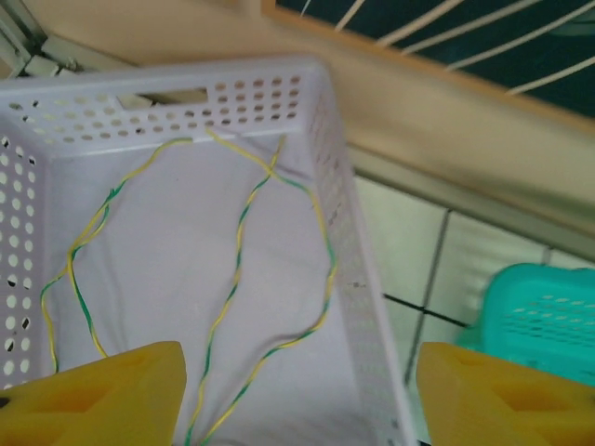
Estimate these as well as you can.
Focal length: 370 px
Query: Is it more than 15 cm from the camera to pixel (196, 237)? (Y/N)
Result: Y
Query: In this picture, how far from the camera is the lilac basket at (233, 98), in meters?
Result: about 0.298 m
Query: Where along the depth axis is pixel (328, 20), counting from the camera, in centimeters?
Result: about 25.3 cm
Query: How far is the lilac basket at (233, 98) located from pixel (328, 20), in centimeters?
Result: about 9.4 cm
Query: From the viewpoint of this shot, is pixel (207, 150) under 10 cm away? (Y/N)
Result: N
